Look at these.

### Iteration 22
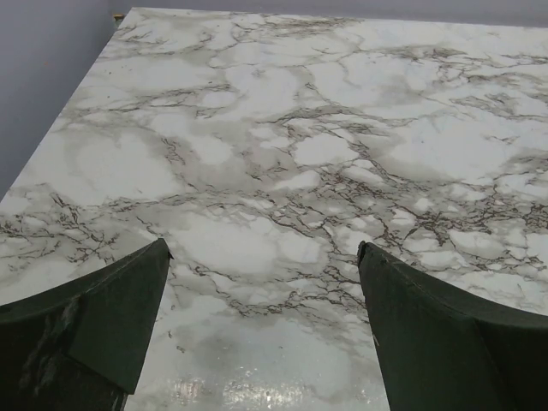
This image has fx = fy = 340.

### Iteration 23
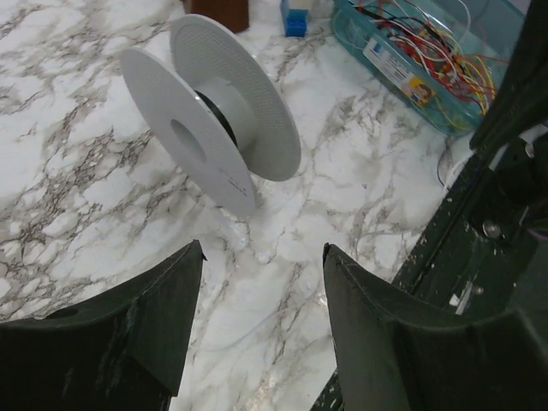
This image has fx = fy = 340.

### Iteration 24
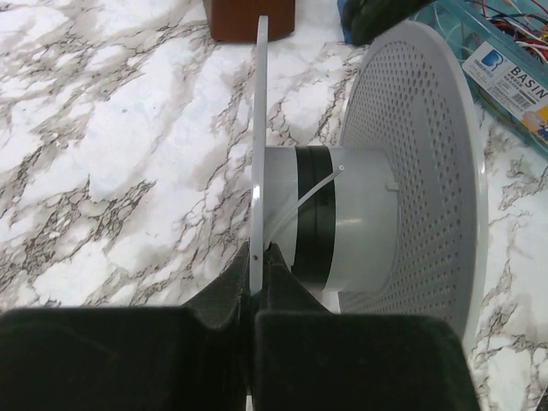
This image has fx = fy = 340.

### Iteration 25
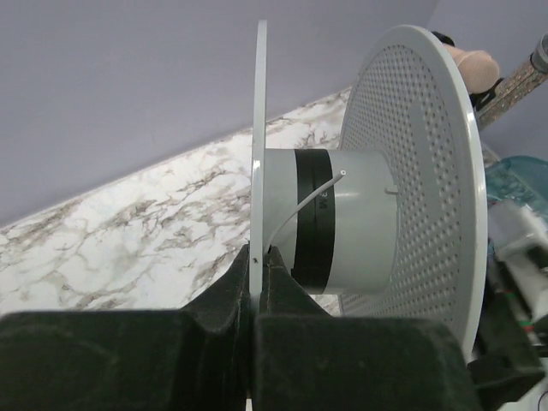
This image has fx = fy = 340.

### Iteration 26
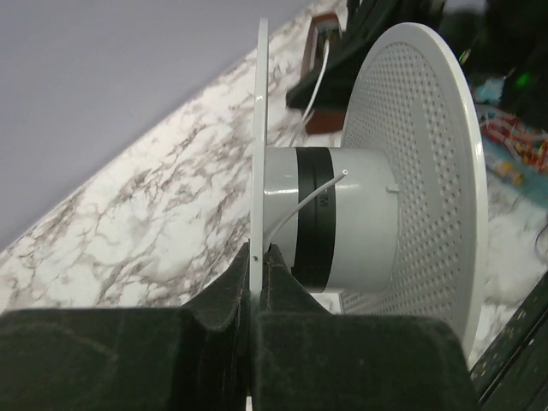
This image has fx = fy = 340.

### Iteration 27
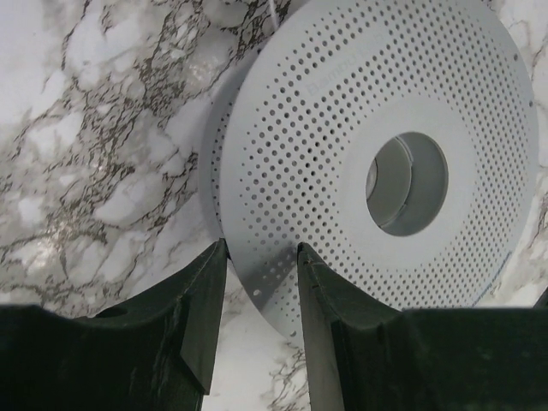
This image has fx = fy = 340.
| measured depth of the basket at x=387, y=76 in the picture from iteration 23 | 52.4 cm |
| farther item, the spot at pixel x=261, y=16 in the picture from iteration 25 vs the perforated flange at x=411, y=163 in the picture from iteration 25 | the spot at pixel x=261, y=16 in the picture from iteration 25 |
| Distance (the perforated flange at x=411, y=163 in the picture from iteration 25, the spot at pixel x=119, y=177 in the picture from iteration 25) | 62.4 cm |
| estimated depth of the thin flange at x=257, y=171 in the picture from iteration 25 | 9.5 cm |
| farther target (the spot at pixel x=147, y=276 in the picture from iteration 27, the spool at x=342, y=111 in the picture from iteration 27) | the spot at pixel x=147, y=276 in the picture from iteration 27 |
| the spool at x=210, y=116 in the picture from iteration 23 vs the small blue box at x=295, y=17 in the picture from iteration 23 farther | the small blue box |
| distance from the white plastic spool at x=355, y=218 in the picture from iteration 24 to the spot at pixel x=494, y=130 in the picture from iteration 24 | 31.8 cm |
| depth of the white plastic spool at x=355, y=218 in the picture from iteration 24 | 14.8 cm |
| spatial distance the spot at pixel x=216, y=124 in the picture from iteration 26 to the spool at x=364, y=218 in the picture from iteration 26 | 59.7 cm |
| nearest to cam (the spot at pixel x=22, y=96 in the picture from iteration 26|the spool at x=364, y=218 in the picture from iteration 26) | the spool at x=364, y=218 in the picture from iteration 26 |
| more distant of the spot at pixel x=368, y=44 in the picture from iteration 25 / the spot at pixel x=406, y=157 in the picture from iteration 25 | the spot at pixel x=368, y=44 in the picture from iteration 25 |
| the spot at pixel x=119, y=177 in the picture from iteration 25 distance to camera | 64.5 cm |
